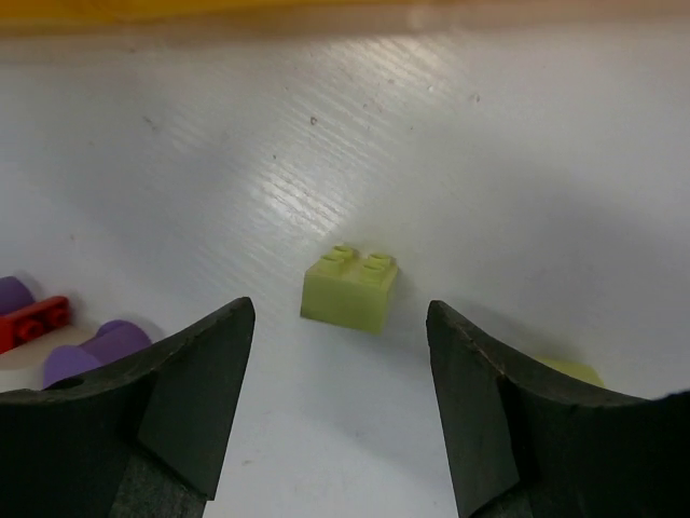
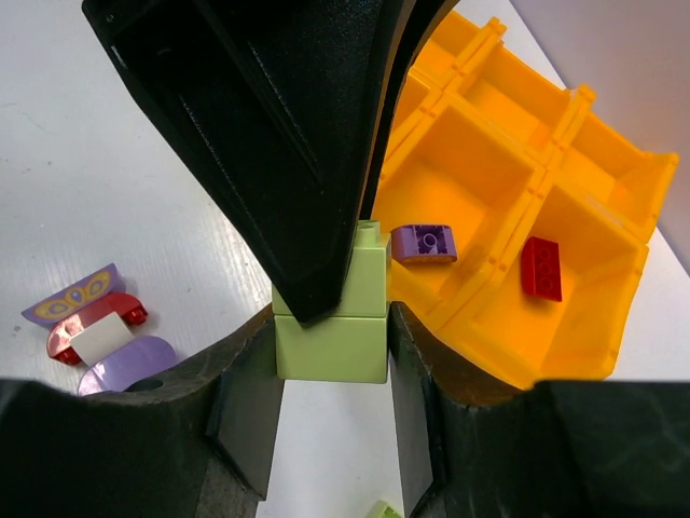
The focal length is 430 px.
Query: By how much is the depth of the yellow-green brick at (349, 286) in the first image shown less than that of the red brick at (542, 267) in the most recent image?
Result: 26.3cm.
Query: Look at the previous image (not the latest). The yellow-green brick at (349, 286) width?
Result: Approximately 3.3cm.
